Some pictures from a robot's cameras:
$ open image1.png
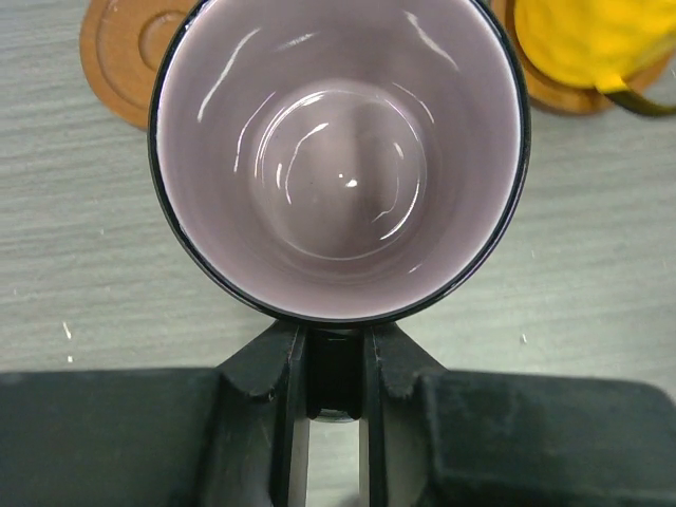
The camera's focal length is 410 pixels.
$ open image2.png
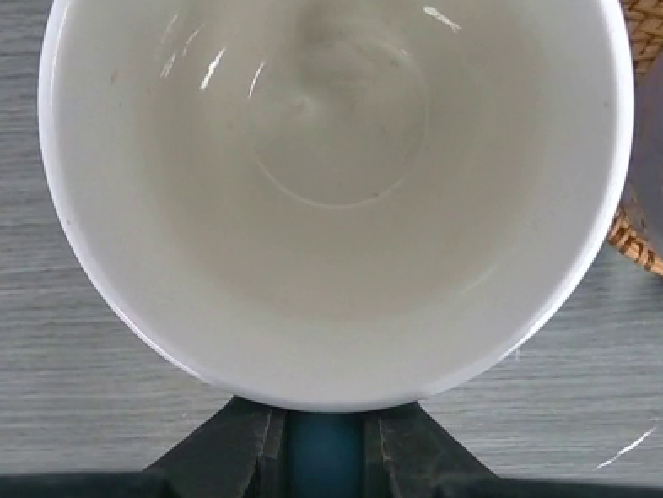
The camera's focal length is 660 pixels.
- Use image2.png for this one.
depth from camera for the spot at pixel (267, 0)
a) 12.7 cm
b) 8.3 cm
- a)
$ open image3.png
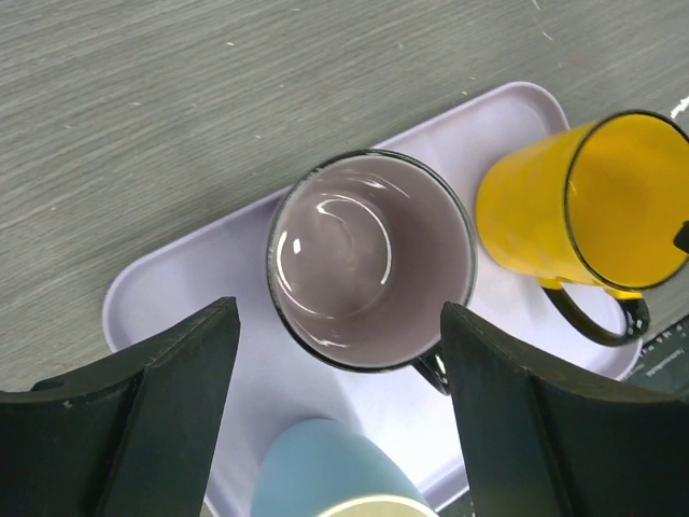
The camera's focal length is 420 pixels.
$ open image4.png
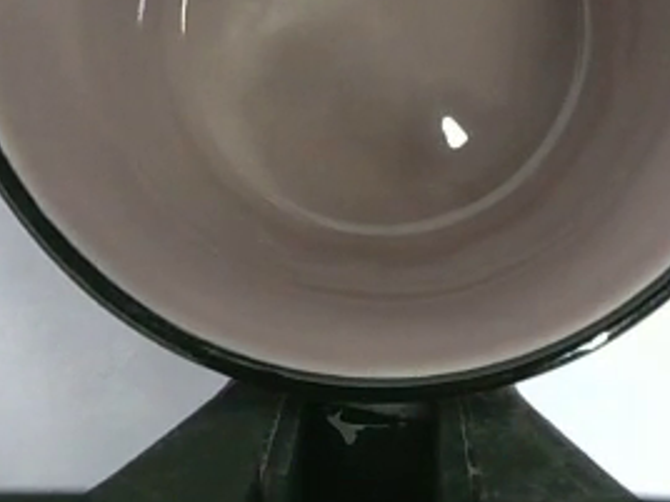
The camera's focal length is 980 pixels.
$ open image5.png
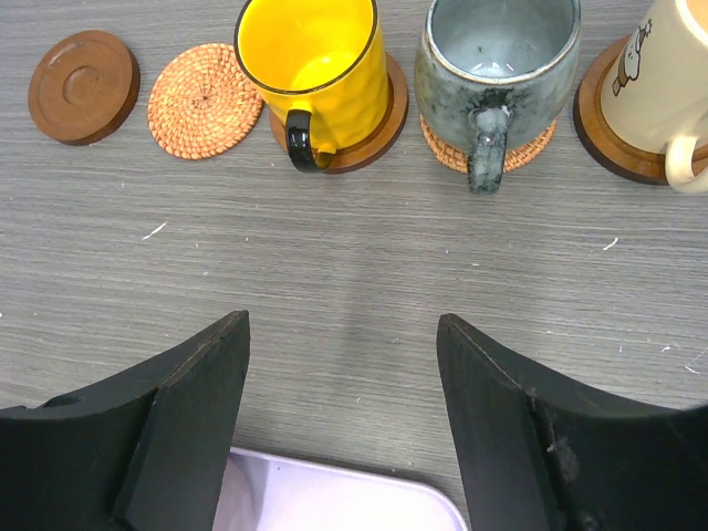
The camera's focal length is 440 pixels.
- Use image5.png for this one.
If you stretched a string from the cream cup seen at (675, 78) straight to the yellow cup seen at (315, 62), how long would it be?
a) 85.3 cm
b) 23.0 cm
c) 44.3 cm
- b)
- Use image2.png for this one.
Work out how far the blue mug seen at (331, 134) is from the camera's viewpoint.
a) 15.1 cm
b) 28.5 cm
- a)
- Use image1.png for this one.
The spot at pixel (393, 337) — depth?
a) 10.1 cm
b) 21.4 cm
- a)
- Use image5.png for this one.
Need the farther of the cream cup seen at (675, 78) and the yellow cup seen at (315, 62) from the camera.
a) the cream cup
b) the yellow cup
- b)
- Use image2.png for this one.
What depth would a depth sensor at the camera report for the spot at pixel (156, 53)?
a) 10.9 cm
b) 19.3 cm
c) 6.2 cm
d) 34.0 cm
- a)
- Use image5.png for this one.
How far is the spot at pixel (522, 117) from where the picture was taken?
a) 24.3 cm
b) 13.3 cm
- a)
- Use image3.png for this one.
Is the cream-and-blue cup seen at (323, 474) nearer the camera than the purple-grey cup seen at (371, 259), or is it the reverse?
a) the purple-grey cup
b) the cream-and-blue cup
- b)
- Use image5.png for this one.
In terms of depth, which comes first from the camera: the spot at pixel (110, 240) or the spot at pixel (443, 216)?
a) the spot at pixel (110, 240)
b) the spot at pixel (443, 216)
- b)
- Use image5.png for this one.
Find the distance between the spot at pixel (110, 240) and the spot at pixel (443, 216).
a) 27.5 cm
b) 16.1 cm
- a)
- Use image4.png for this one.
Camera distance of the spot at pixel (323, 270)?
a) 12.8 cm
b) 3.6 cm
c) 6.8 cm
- a)
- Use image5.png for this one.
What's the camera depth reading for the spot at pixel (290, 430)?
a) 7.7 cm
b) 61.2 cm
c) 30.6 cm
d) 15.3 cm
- c)
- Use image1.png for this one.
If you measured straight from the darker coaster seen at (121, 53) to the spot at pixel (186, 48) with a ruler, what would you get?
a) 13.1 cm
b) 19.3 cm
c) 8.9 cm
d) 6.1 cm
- b)
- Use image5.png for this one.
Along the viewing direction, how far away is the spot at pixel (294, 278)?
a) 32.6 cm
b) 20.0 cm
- a)
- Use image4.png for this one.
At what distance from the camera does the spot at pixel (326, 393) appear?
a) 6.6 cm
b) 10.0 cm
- b)
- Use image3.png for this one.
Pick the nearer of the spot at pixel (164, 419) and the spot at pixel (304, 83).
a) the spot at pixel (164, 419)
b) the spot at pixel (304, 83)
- a)
